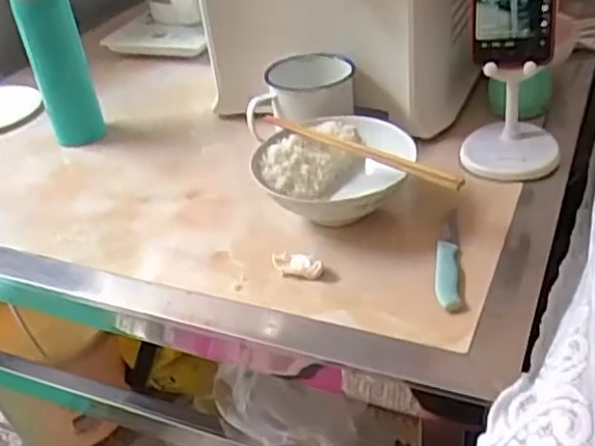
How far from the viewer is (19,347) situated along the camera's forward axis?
1.007 metres

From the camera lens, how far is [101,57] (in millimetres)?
1018

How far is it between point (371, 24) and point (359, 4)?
2.5 centimetres

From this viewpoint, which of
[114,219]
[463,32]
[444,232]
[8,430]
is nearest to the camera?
[444,232]

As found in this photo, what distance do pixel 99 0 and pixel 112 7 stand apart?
2.9 cm

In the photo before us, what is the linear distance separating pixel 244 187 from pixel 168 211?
3.21 inches

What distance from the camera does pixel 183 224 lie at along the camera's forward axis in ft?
2.261

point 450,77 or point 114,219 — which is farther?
point 450,77

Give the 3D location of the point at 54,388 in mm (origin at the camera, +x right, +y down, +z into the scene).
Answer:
(-291, 198, 829)

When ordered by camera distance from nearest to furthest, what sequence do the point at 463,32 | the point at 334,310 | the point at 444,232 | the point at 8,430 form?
the point at 334,310 < the point at 444,232 < the point at 463,32 < the point at 8,430

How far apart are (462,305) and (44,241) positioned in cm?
41.2

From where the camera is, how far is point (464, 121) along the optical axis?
31.11 inches

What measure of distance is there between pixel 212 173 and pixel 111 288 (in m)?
0.187

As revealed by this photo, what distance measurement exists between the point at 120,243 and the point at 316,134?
21.9 centimetres

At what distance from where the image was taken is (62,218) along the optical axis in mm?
721

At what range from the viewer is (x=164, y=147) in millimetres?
832

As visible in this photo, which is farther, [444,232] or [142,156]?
[142,156]

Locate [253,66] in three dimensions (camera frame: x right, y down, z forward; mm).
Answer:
(-50, -179, 792)

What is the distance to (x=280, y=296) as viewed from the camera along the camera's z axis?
0.593 meters

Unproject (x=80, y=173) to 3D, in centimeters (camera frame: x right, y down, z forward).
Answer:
(-24.8, -5.6, 79.2)

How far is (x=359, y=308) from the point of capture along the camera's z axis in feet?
1.847

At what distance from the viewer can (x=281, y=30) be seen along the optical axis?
2.430 ft

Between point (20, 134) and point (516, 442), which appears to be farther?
point (20, 134)
